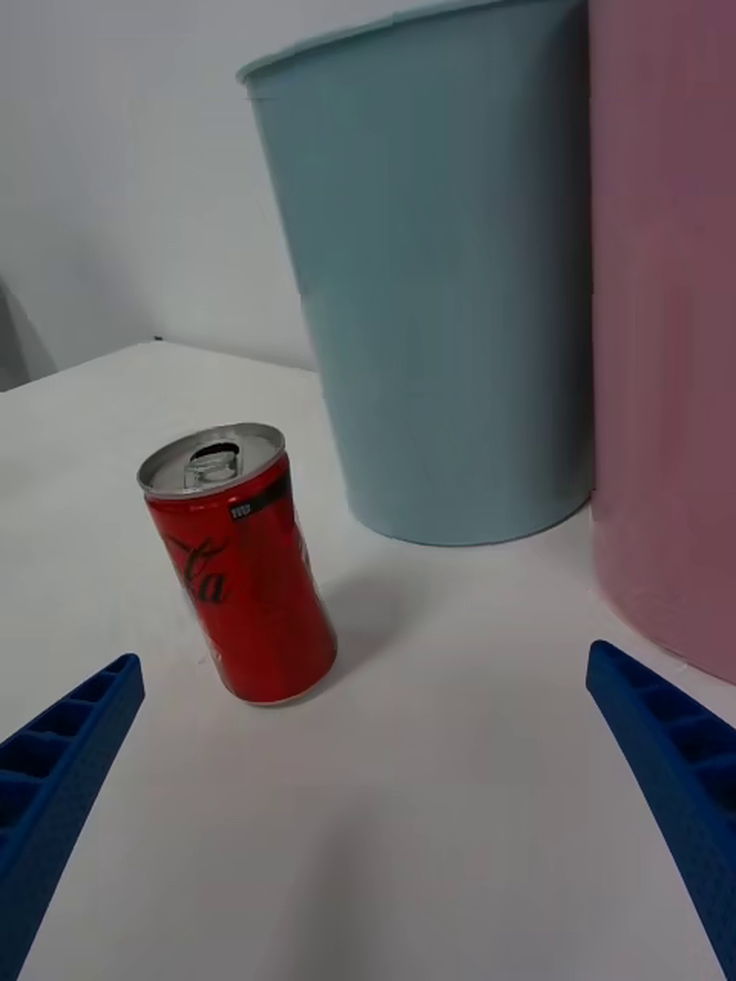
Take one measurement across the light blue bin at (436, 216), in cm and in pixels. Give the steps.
Real span ≈ 21.9 cm
Edges: (405, 16), (538, 529)
Span in the image = √((538 - 405)² + (529 - 16)²) = 530 px
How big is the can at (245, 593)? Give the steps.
Real span ≈ 10.9 cm
Edges: (204, 432), (273, 702)
Span in the image = √((273 - 204)² + (702 - 432)²) = 279 px
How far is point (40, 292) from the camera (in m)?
1.136
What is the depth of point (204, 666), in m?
0.268
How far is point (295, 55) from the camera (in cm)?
20.9
